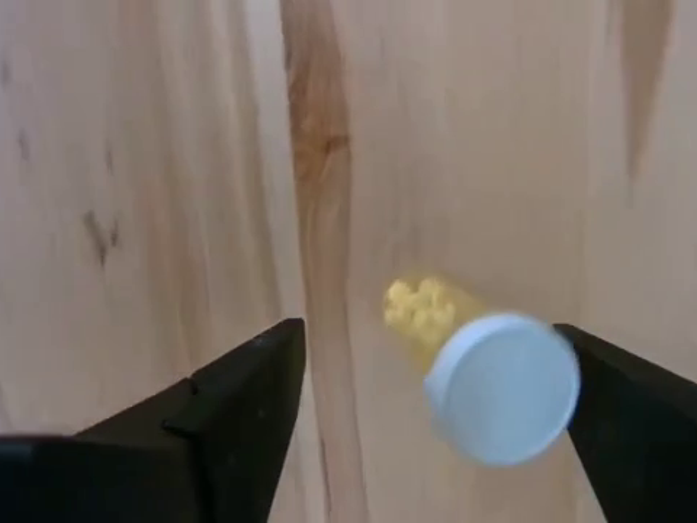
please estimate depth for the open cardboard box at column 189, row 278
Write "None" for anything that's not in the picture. None
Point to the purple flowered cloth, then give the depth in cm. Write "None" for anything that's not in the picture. None
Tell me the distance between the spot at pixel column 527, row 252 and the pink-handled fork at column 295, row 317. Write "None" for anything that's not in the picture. None
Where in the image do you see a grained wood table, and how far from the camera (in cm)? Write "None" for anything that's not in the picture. column 141, row 173, 14.1 centimeters
